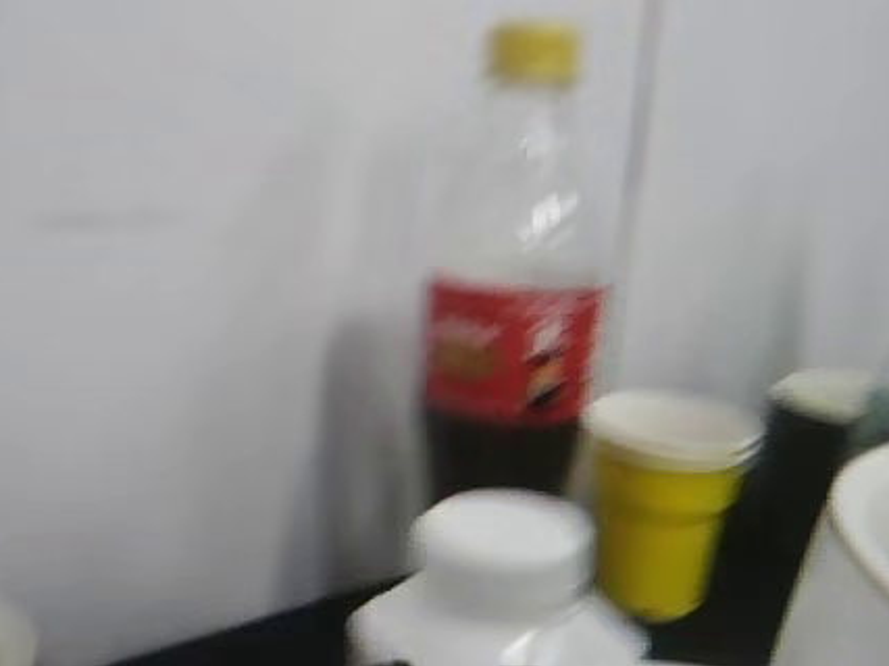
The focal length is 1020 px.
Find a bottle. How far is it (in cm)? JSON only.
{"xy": [517, 296], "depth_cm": 33.3}
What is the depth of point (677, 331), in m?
0.549
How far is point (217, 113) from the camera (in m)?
0.342
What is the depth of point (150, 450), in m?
0.362
